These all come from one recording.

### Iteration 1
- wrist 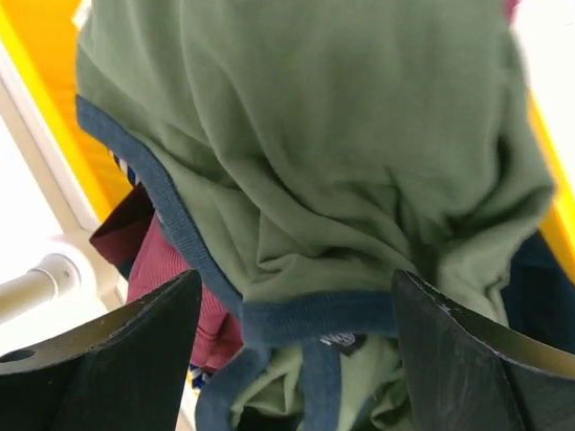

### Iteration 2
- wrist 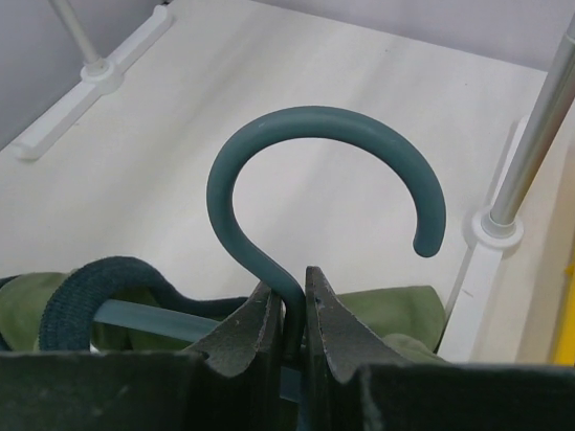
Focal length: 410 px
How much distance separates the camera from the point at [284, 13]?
0.748 meters

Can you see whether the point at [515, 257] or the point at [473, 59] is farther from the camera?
The point at [473, 59]

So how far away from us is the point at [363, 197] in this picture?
0.509 meters

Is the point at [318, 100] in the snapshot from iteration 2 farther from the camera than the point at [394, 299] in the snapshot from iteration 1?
Yes

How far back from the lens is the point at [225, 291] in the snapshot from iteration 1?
0.189 meters

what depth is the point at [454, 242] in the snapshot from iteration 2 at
0.461 meters

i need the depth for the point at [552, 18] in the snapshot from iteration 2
0.548 meters

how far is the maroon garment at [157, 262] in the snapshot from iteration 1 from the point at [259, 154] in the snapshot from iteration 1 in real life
0.092 meters

